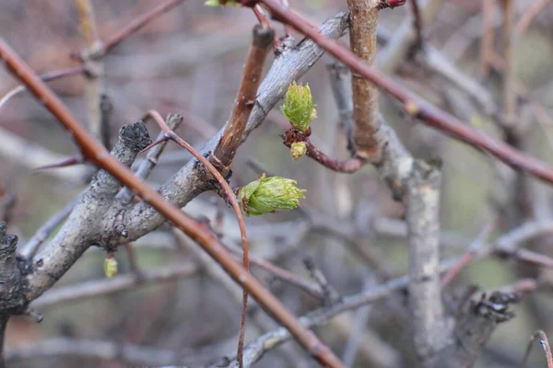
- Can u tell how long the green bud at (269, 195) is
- 13 millimeters
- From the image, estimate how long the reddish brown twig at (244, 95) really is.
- 26 millimeters
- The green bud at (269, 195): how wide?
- 8 millimeters
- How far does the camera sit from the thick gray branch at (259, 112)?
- 142 millimeters
